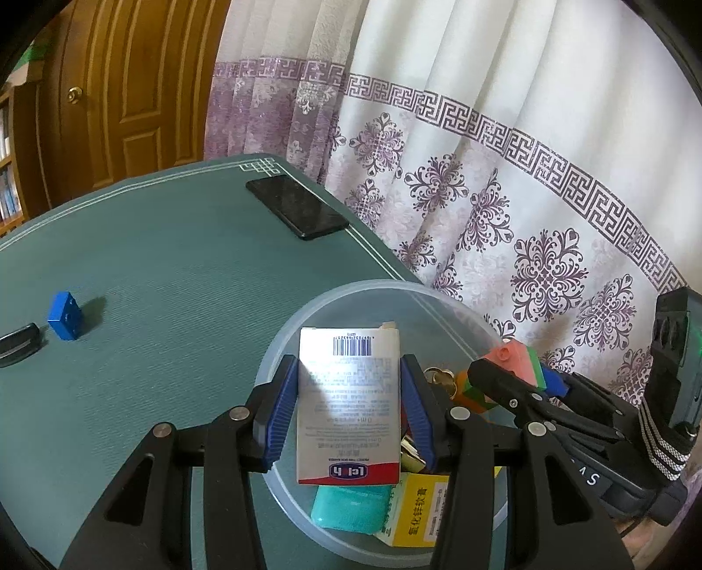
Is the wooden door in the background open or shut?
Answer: It looks shut
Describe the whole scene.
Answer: A black gripper with blue pads holds a white and red box above a translucent bowl containing several items, including a yellow box and a teal object. The bowl sits on a green-covered table with a black phone, a small blue block and another dark object. Behind the table are a patterned white and purple curtain, a brown wooden door and part of a bookshelf.
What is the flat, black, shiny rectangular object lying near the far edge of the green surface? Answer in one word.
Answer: Phone
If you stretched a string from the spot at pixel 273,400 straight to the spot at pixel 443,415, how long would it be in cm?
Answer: 5.3 cm
